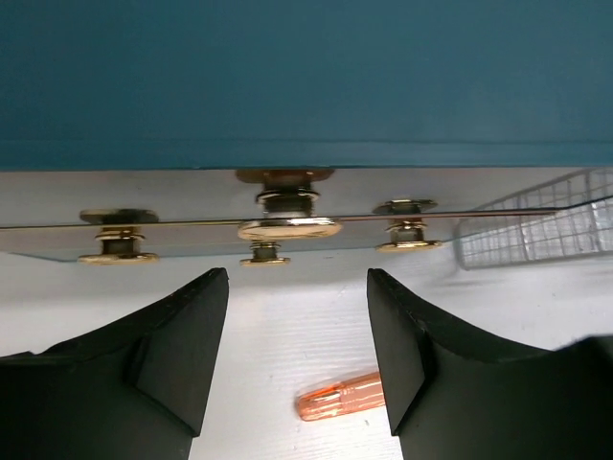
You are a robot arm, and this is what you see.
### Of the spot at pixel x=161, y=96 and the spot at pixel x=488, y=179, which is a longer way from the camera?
spot at pixel x=488, y=179

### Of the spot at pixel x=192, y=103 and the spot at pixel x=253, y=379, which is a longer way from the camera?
spot at pixel x=253, y=379

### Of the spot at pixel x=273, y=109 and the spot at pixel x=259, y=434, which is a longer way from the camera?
spot at pixel x=259, y=434

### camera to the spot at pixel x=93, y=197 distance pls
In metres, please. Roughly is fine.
0.13

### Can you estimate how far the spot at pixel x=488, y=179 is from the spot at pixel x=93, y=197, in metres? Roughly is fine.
0.14

